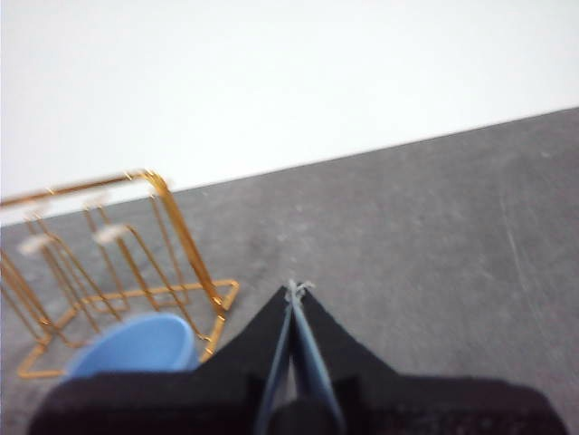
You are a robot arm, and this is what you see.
Judging from the image, how far is the spot at (x=359, y=128) from the spot at (x=307, y=101) in inches? I'd say 4.3 inches.
What distance is the spot at (x=307, y=101) from the camera at in inches? Roughly 29.0 inches.
Depth estimate for the spot at (x=359, y=128), please. In inches, please. Depth: 29.6 inches.
Given the spot at (x=316, y=368) and the spot at (x=36, y=75), return the one closer to the camera. The closer one is the spot at (x=316, y=368).
Give the depth of the spot at (x=561, y=351) relative to the camera. In inches, please. The camera is 11.9 inches from the spot at (x=561, y=351).
Which has the lower depth value, the spot at (x=131, y=164) or the spot at (x=467, y=290)? the spot at (x=467, y=290)
